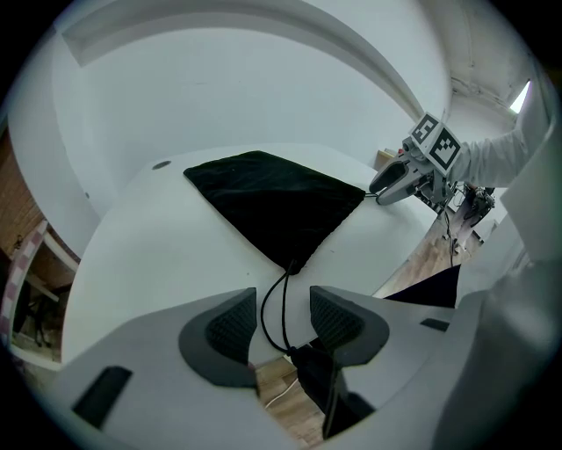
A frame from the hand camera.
The 3D distance between pixel <220, 273> and pixel <371, 134> comes to 62 inches.
Looking through the camera, pixel <264, 157> is about 14 inches away.
Measured point to point, pixel <215, 248> and pixel <328, 163> are 15 inches apart.
distance from pixel <266, 145> to pixel <264, 157> is roughly 8 inches
Of pixel <220, 273> and pixel <266, 145>, the more distant from the viewpoint is pixel <266, 145>.
The distance between the camera and pixel <328, 163> comes out to 15 inches.
Between pixel <215, 248> and pixel <180, 177>, the one that comes first in depth is pixel <215, 248>.
